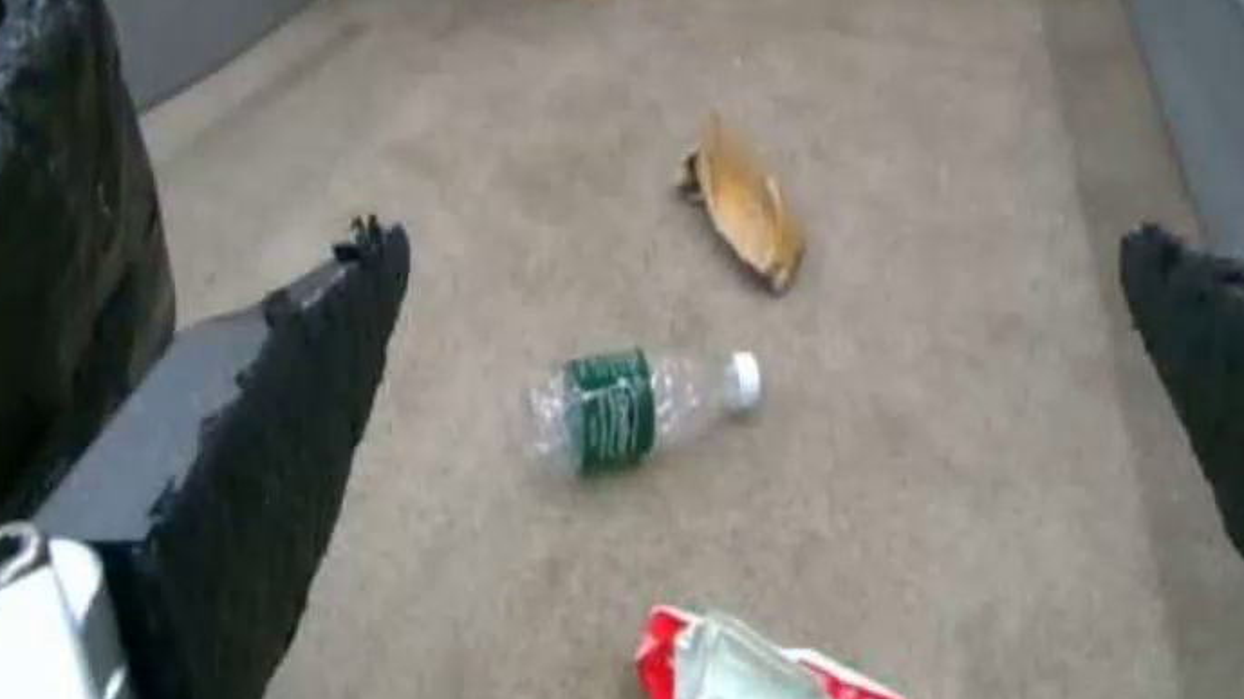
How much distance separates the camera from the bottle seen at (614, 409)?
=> The camera is separated from the bottle seen at (614, 409) by 623mm.
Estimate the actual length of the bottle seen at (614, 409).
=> The span of the bottle seen at (614, 409) along its longest direction is 180mm.
